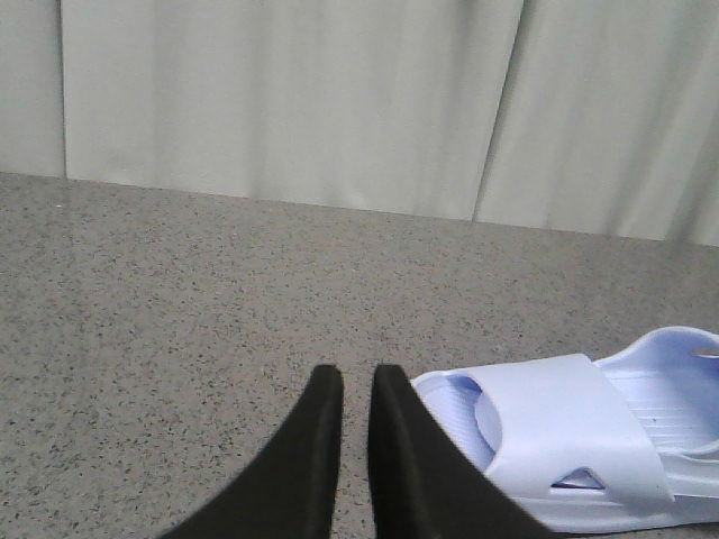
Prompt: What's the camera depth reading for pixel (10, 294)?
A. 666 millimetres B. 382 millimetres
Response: B. 382 millimetres

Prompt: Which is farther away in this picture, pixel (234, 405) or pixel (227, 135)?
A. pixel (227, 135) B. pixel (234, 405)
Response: A. pixel (227, 135)

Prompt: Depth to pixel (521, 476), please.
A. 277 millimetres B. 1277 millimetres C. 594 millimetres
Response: A. 277 millimetres

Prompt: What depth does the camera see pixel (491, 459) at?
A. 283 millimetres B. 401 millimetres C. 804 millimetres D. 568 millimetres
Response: A. 283 millimetres

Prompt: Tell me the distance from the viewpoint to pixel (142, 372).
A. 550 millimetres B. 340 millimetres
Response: B. 340 millimetres

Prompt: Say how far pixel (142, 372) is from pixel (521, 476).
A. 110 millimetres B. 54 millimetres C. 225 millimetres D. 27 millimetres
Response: C. 225 millimetres

